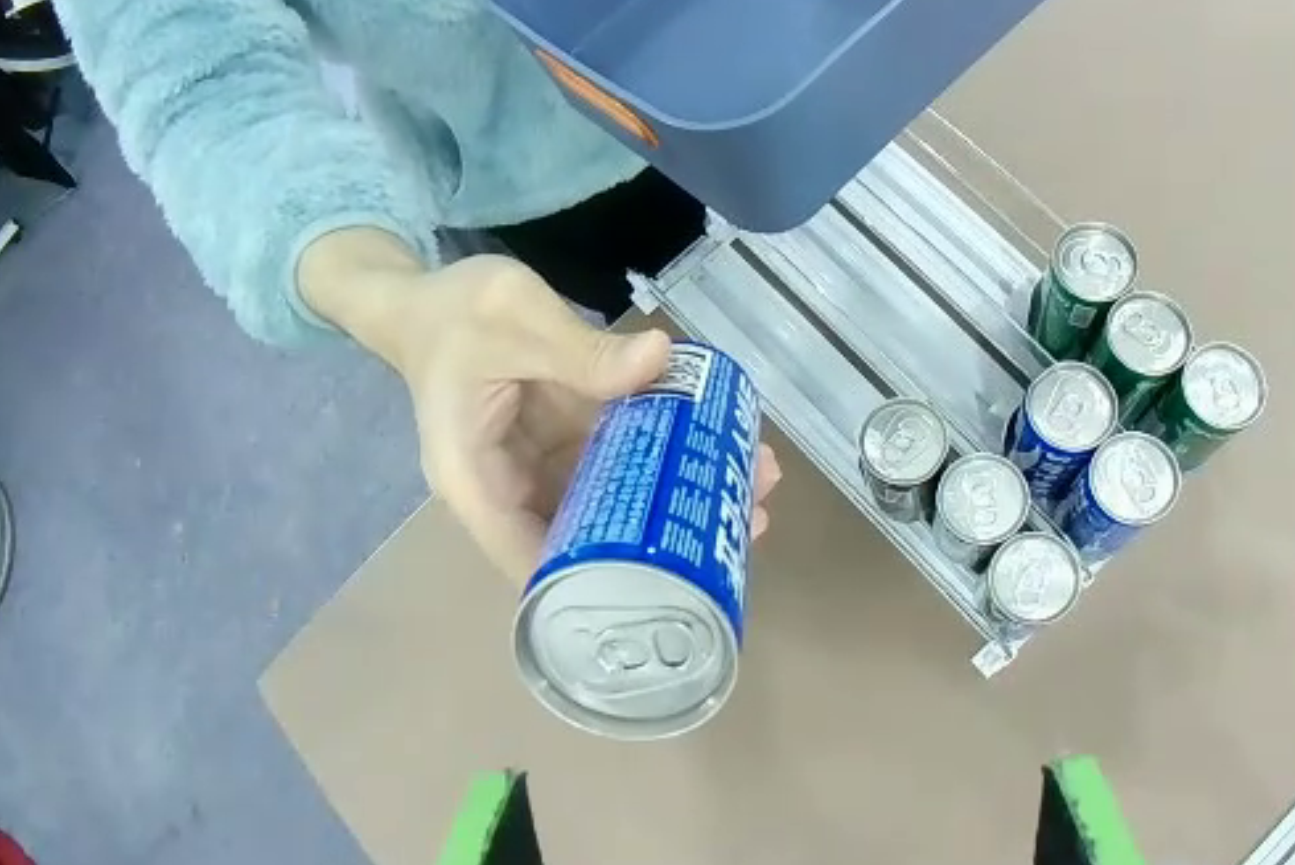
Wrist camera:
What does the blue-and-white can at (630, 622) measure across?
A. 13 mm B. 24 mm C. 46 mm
C
